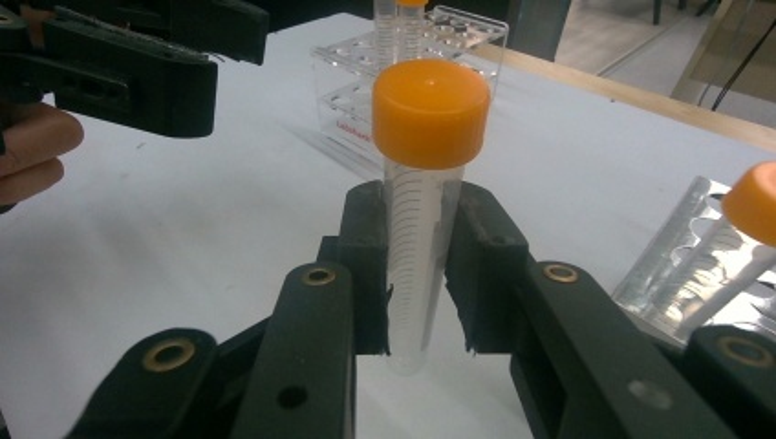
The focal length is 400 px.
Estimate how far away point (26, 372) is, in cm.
18.7
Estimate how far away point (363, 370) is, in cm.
19.0
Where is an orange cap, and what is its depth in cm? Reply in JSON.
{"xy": [431, 112], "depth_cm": 5.8}
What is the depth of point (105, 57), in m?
0.10
